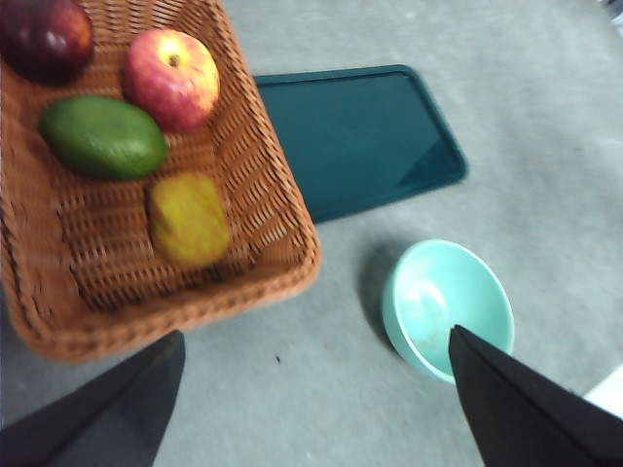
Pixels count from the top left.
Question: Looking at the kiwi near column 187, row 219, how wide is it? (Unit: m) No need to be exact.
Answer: 0.05 m

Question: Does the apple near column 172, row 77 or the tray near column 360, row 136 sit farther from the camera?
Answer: the tray

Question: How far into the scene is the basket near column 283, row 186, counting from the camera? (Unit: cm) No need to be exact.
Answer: 34 cm

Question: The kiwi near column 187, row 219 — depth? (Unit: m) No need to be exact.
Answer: 0.31 m

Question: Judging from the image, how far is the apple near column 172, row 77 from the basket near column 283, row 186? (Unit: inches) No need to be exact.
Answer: 4 in

